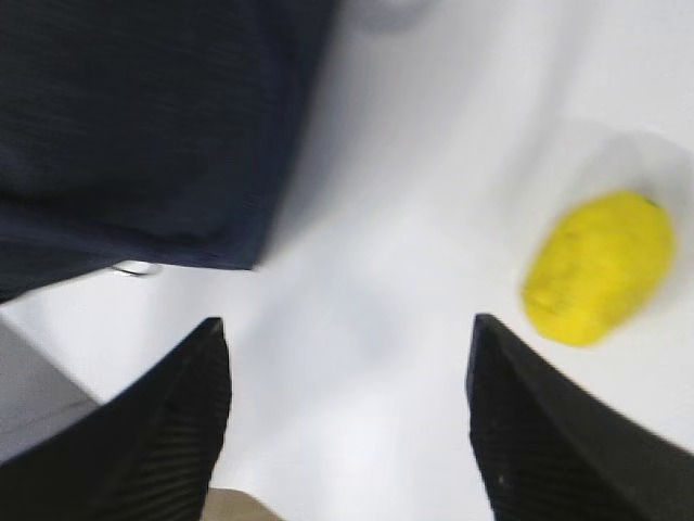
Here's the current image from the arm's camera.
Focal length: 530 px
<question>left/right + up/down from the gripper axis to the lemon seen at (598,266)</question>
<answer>Go 102 mm to the right and 24 mm down.</answer>
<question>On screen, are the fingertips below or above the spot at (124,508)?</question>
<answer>In the shot, the fingertips are above the spot at (124,508).</answer>
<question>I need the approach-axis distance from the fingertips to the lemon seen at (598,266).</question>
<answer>86 mm along the approach axis.</answer>
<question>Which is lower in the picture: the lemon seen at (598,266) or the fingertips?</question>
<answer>The fingertips are lower in the picture.</answer>
